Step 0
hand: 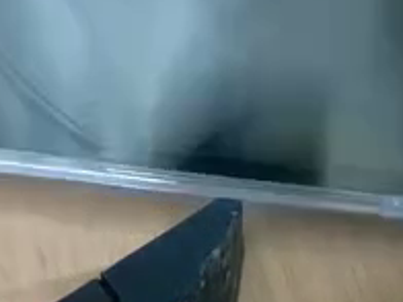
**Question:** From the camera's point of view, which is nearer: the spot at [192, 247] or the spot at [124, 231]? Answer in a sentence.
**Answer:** Measured from the camera, the closer of the spot at [192, 247] and the spot at [124, 231] is the spot at [192, 247].

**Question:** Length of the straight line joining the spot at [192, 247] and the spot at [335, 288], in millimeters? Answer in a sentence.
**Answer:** The estimated distance from the spot at [335, 288] to the spot at [192, 247] is 34 mm.

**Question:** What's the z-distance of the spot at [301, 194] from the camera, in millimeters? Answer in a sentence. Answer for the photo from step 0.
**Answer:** Along the camera's viewing axis, the spot at [301, 194] is 116 mm out.

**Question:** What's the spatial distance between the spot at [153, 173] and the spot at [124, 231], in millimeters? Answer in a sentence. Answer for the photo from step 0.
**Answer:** The distance from the spot at [153, 173] to the spot at [124, 231] is 11 mm.

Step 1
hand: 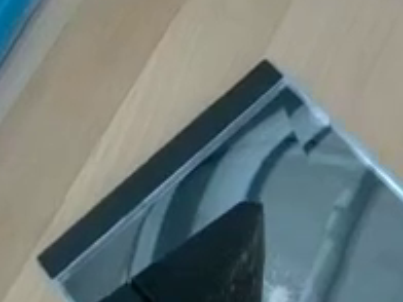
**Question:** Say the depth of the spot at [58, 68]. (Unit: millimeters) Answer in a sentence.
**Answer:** The range from the camera to the spot at [58, 68] is 316 mm.

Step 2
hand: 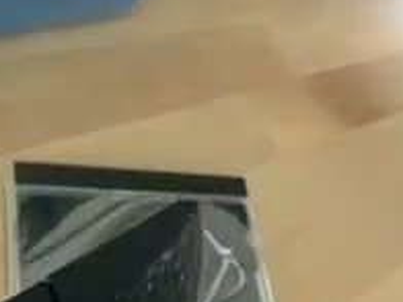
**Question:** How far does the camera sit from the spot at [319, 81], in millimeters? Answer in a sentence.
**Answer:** The estimated depth of the spot at [319, 81] from the camera is 464 mm.

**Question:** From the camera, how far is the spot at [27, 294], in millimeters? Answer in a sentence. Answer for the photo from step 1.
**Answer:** Judging by eye, the spot at [27, 294] is 281 mm from the camera.

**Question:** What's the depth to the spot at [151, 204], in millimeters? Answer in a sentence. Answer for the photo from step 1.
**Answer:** The range from the camera to the spot at [151, 204] is 278 mm.

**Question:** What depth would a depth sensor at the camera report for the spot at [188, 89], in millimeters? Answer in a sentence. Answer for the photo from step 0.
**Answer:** The distance between the lens and the spot at [188, 89] is 124 mm.

